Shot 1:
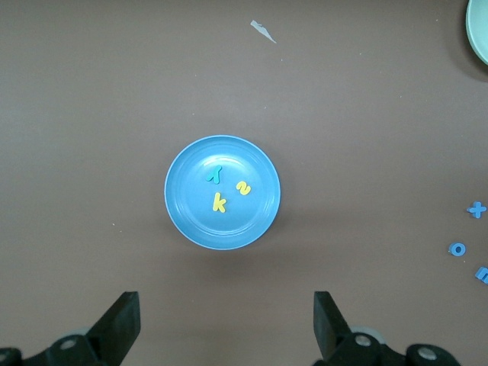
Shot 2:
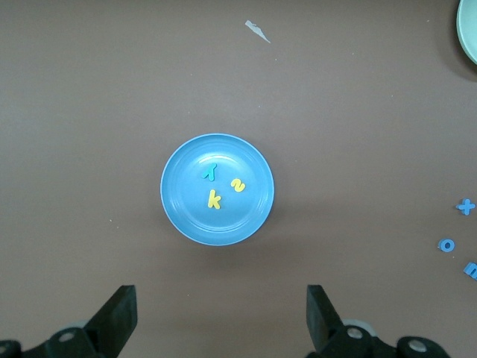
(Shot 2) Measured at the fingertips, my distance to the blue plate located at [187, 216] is 36.7 centimeters.
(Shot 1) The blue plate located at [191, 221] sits 36.7 centimeters from the gripper's fingertips.
